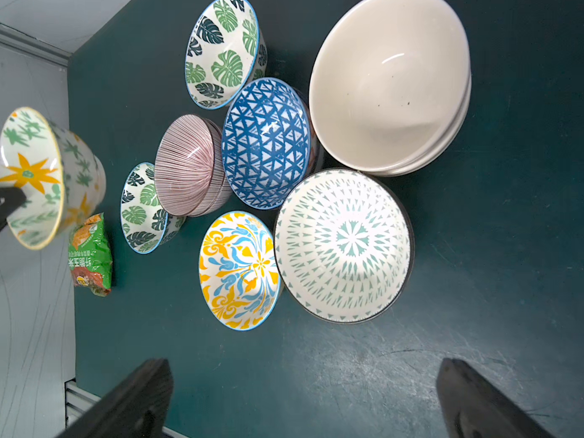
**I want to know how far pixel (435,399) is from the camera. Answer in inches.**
around 10.1 inches

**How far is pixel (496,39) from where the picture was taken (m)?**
around 0.239 meters

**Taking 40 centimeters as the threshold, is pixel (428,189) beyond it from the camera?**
no

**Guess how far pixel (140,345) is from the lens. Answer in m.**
around 0.499 meters

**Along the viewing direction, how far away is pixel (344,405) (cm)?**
around 30.1 centimeters

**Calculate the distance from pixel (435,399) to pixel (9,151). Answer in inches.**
around 18.3 inches

